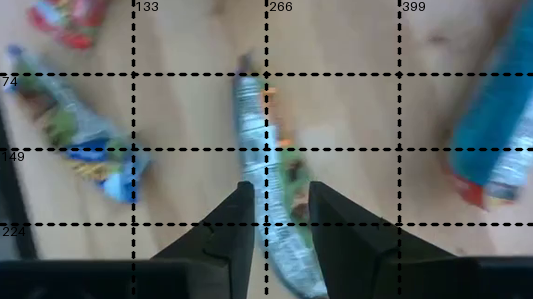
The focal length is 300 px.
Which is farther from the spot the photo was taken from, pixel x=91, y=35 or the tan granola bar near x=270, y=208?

Pixel x=91, y=35

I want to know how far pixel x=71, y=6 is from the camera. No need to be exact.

18 centimetres

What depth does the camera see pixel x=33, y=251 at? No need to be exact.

21 centimetres

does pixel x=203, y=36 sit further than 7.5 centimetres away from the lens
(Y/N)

Y

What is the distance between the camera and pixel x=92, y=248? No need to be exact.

20 centimetres

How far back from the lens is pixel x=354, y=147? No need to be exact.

16 centimetres

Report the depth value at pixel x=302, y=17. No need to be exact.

16 centimetres

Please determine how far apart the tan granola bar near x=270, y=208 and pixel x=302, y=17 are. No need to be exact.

10 centimetres

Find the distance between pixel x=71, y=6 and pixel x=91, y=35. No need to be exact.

2 centimetres

